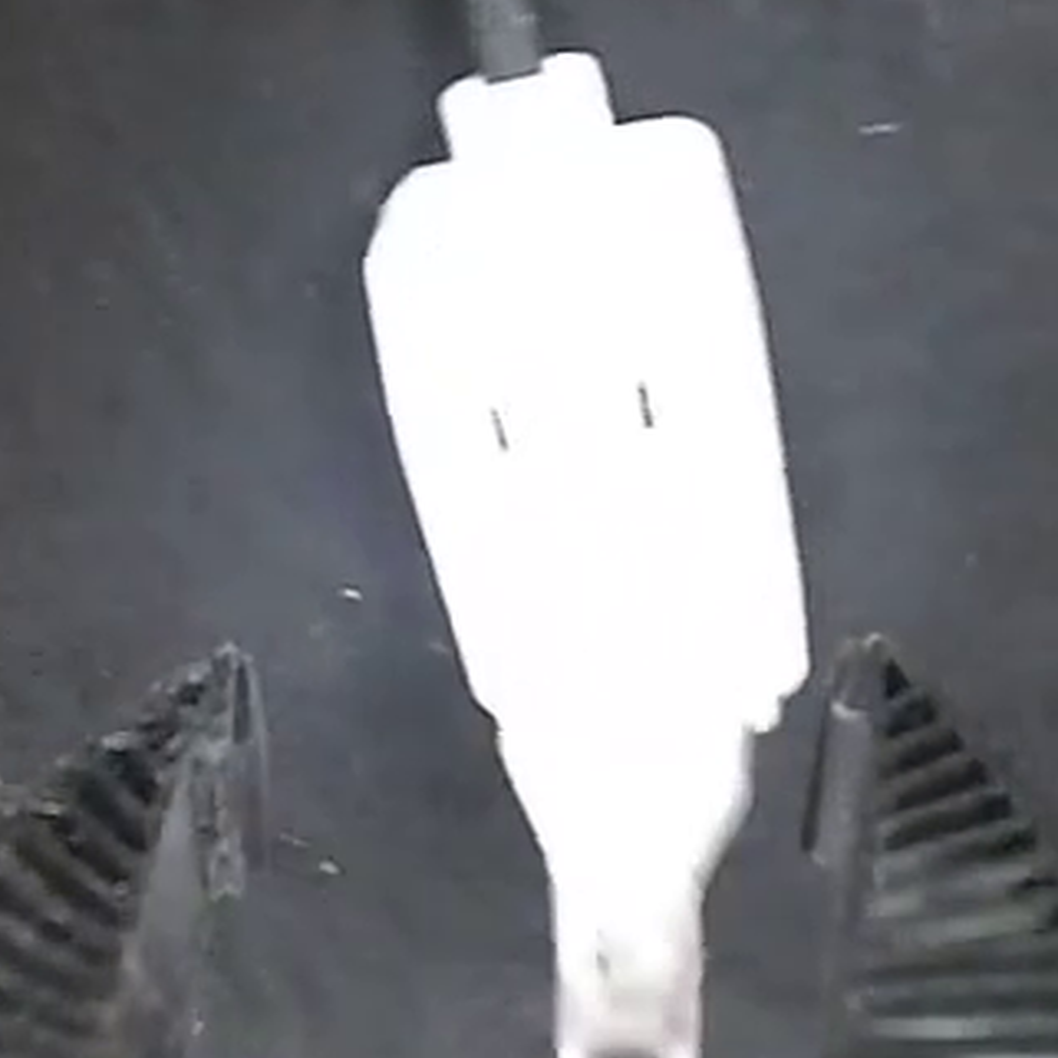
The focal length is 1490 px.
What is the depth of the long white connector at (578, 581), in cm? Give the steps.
Actual size ≈ 3.1 cm
Edge pixels: (445, 607), (792, 542)
Size in the image = √((792 - 445)² + (607 - 542)²) = 353 px
Depth = focal length × actual size / size in the image = 1490 × 3.1 / 353 = 13.1 cm
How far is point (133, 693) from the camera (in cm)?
16.3
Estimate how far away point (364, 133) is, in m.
0.130
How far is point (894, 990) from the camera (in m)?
0.092
